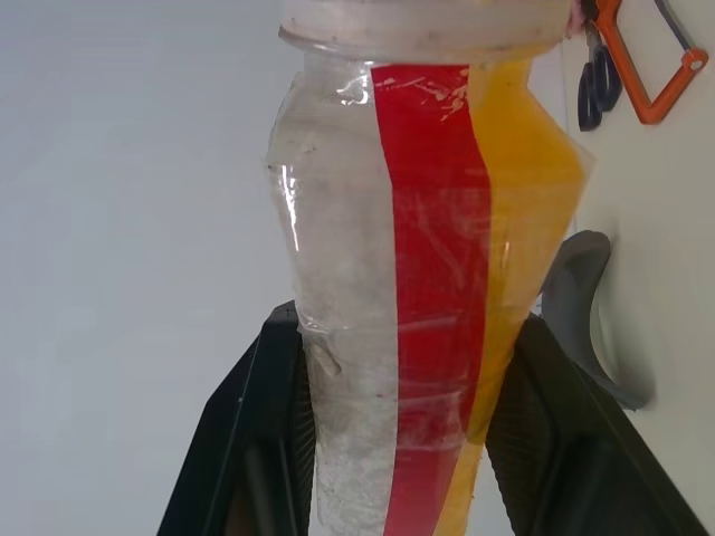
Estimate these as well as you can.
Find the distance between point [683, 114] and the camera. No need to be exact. about 346 mm
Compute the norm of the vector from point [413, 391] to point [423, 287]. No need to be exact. about 18 mm
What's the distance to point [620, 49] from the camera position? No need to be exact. about 441 mm
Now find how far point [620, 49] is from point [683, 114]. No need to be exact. about 138 mm
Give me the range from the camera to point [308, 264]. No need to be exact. about 65 mm
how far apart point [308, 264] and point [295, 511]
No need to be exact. about 38 mm
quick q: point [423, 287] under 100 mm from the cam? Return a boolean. true
